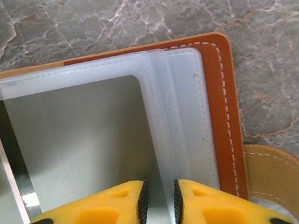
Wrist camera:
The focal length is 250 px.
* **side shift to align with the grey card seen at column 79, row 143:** 3 cm to the left
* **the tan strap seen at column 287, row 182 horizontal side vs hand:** right
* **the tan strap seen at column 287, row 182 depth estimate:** 9 cm
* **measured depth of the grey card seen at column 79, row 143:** 9 cm
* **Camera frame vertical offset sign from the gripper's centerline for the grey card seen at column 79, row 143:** up
